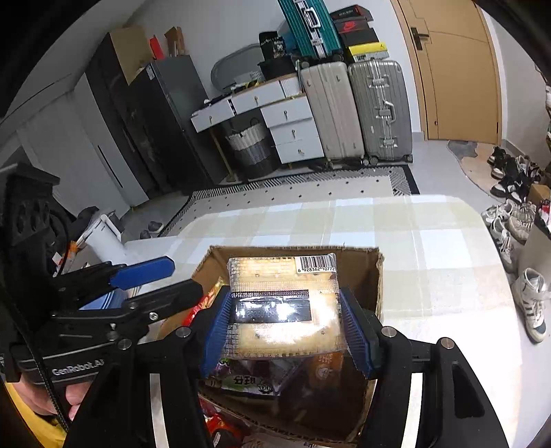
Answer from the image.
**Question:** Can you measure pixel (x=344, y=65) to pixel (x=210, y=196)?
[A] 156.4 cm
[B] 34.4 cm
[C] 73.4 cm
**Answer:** A

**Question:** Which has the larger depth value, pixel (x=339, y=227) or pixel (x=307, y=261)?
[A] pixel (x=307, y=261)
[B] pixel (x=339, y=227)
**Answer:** B

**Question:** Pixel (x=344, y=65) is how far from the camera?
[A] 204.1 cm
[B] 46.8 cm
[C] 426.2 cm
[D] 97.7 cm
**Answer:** D

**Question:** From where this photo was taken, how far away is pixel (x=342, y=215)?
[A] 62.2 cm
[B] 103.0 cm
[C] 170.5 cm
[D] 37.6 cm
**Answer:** D

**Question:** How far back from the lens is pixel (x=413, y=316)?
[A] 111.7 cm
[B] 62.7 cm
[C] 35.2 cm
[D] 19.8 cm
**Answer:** D

